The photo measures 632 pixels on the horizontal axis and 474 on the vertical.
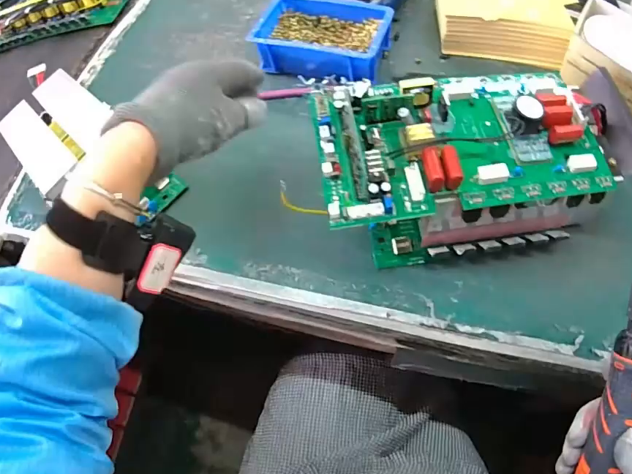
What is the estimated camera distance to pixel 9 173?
0.511 m

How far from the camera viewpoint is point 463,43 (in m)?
0.475

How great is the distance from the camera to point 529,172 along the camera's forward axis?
30.6 cm

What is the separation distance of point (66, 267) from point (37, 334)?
0.152 ft

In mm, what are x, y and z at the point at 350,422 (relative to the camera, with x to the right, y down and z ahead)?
(41, 214, 491)

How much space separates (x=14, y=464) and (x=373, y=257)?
1.057 feet

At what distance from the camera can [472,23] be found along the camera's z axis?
1.477ft

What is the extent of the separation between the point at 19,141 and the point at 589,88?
573mm

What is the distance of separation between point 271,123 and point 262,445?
37.3cm

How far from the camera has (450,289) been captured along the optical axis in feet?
1.228

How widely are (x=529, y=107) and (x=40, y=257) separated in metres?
0.353

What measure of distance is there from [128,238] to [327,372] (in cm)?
31.6

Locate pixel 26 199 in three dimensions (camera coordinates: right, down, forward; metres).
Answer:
(-0.366, -0.053, 0.486)

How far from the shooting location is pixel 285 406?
0.514m

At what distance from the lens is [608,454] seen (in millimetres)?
234

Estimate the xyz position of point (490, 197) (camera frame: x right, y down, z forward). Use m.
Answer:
(0.124, -0.029, 0.302)

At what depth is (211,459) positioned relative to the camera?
1051mm

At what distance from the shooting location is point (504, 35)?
44.9 cm
